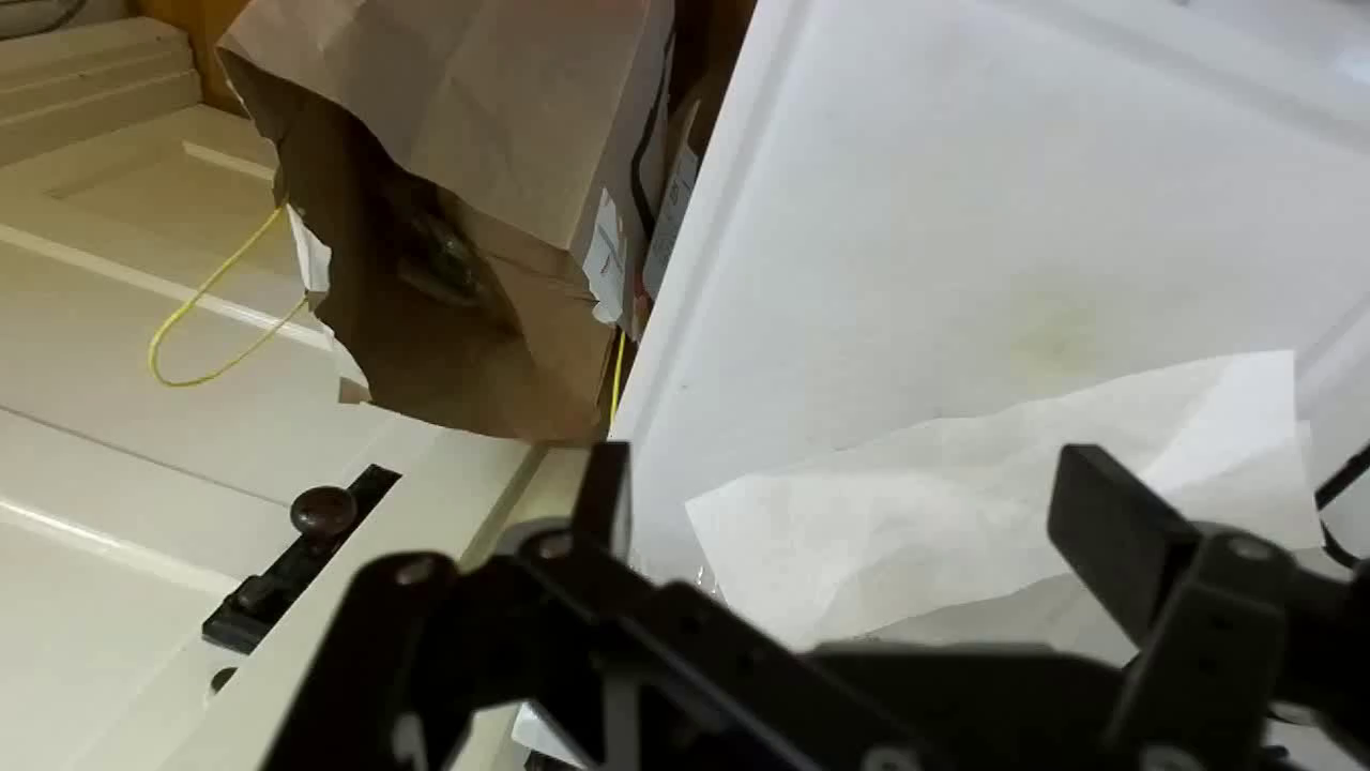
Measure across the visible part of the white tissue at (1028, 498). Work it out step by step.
Real size ≈ 26.7 cm
Edge pixels: (710, 563), (1299, 444)
Apparent size = √((1299 - 710)² + (563 - 444)²) = 601 px
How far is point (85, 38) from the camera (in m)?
1.36
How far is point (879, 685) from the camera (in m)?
0.09
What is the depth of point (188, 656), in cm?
68.3
